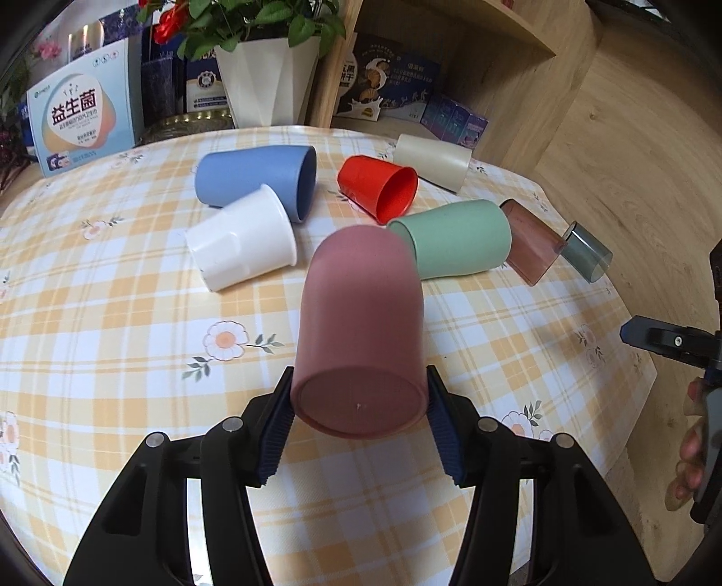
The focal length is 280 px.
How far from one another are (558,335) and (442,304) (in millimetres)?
156

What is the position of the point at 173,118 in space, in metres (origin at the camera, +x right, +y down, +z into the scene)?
(-0.405, -0.395, 0.407)

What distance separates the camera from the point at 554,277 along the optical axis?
31.9 centimetres

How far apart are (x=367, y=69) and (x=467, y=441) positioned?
0.665 metres

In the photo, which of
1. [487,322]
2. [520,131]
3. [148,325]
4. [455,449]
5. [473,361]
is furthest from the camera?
[520,131]

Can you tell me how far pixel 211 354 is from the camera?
0.519 feet

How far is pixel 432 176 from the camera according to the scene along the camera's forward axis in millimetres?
351

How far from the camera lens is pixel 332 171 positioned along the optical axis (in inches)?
12.60

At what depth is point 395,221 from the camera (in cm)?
21.0

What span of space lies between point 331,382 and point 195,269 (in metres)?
0.168

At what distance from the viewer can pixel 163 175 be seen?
25.4 centimetres

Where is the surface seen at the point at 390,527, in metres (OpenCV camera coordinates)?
(0.018, 0.132, 0.120)

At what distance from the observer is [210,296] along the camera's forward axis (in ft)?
0.597

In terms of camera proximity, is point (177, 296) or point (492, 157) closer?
point (177, 296)

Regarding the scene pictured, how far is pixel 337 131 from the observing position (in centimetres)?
38.5

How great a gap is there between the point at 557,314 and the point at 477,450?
0.289 m

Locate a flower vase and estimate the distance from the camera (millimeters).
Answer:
[264,77], 280 millimeters

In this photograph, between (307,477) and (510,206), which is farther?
(510,206)

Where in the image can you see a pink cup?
(361, 329)

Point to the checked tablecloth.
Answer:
(112,360)
